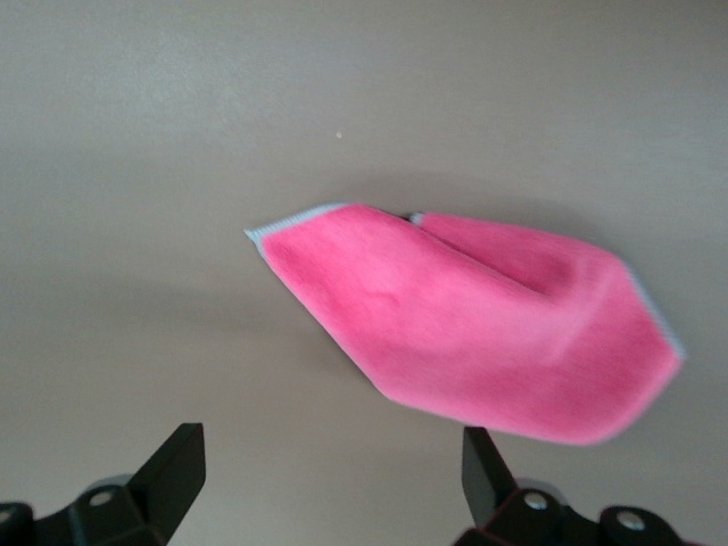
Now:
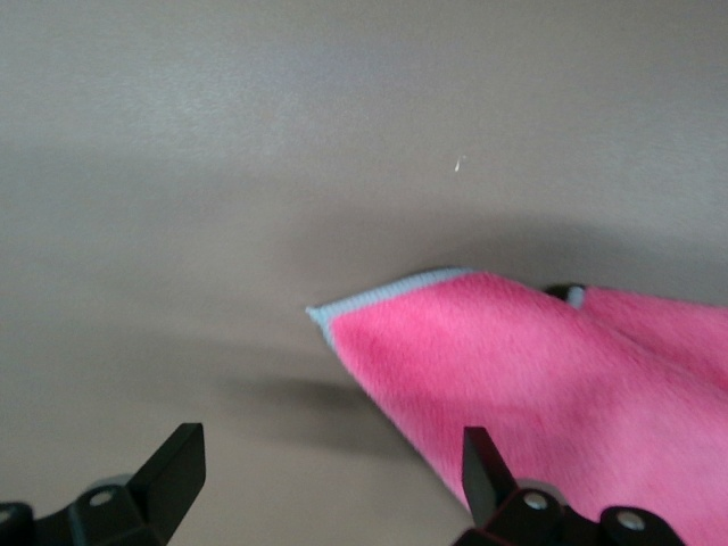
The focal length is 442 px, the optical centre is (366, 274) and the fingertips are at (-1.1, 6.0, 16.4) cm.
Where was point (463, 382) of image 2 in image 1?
[348, 277]
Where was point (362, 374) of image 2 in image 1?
[283, 274]
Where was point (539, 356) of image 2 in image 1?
[391, 257]
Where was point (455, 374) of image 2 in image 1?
[342, 272]
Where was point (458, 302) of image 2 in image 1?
[342, 224]
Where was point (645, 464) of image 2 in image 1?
[460, 325]
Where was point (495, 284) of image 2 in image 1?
[363, 211]
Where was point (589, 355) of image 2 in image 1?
[418, 253]
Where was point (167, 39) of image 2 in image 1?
[145, 51]
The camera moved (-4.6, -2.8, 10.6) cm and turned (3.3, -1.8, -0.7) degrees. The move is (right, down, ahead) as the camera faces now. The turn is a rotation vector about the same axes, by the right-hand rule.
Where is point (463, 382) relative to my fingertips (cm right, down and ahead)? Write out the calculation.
Match in image 1: (348, 277)
Lens distortion: small
Without the rotation = (348, 277) rotated by (-3.3, 1.8, 0.7) degrees = (362, 302)
Disparity in x = 362 - 463 = -101 px
Pixels from centre = 362 - 366 = -4 px
Depth = (focal length × move right - pixels from centre × move ahead) / disparity = (442 × (-4.6) - (-4) × 10.6) / (-101) = (-2033.2 - (-42.4)) / (-101) = -1990.8 / (-101) = 19.7 cm
Right of the camera = (x - centre x) × depth / focal length = (463 - 366) × 19.7 / 442 = 4.3 cm
Down from the camera = (y - centre y) × depth / focal length = (382 - 274) × 19.7 / 442 = 4.8 cm
From the fingertips = (right, down, depth) - fingertips = (4.3, 4.8, 19.7) - (-1.1, 6.0, 16.4) = (5.4, -1.2, 3.3) cm
Between the fingers? no
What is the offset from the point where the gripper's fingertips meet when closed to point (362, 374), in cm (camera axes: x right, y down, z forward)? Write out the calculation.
Match in image 1: (283, 274)
Lens distortion: small
Without the rotation = (283, 274) rotated by (-3.3, 1.8, 0.7) degrees = (297, 298)
Disparity in y = 298 - 374 = -76 px
Pixels from centre = 298 - 274 = 24 px
Depth = (focal length × move down - pixels from centre × move ahead) / disparity = (442 × (-2.8) - 24 × 10.6) / (-76) = (-1237.6 - 254.4) / (-76) = -1492 / (-76) = 19.6 cm
Right of the camera = (x - centre x) × depth / focal length = (362 - 366) × 19.6 / 442 = -0.2 cm
Down from the camera = (y - centre y) × depth / focal length = (374 - 274) × 19.6 / 442 = 4.4 cm
From the fingertips = (right, down, depth) - fingertips = (-0.2, 4.4, 19.6) - (-1.1, 6.0, 16.4) = (0.9, -1.6, 3.2) cm
Between the fingers? no
